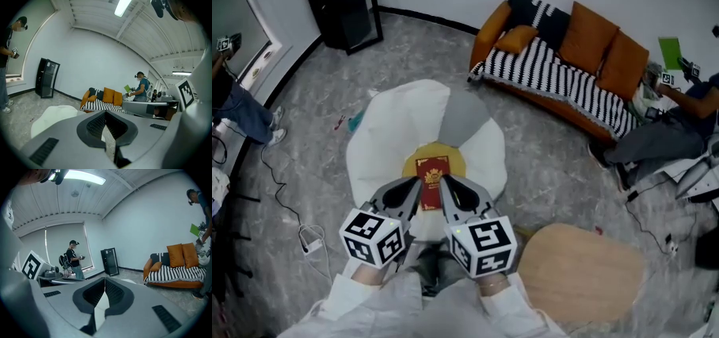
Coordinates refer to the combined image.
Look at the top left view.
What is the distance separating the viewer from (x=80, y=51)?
1441mm

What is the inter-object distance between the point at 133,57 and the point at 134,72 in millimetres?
647

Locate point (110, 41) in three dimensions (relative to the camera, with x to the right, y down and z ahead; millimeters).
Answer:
(187, -1682, 1567)

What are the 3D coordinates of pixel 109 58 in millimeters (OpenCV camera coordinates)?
(138, -968, 1662)

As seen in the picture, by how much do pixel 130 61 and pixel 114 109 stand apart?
189.6 centimetres

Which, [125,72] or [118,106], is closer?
[118,106]

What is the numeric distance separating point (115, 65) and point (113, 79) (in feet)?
1.730

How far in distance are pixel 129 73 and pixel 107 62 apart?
0.987 meters

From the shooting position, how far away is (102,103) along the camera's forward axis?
135.7cm

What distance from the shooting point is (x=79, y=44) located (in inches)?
54.64

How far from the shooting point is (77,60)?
1.469 m

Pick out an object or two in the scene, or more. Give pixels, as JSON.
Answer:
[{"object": "white seat", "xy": [53, 115]}]

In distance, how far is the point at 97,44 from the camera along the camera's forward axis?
150.6cm

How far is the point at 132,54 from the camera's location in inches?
70.56

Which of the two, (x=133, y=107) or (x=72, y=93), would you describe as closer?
(x=133, y=107)

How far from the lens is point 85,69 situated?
157.4 cm

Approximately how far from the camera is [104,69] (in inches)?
66.40

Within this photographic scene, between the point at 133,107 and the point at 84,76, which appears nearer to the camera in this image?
the point at 133,107
